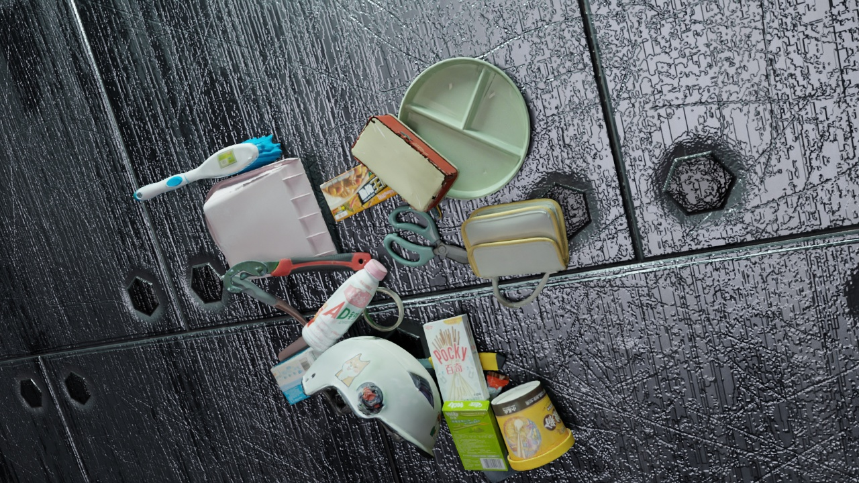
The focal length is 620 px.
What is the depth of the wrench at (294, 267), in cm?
114.2
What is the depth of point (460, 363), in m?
1.094
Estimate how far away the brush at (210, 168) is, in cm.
119.9
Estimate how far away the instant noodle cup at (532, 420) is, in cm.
105.5
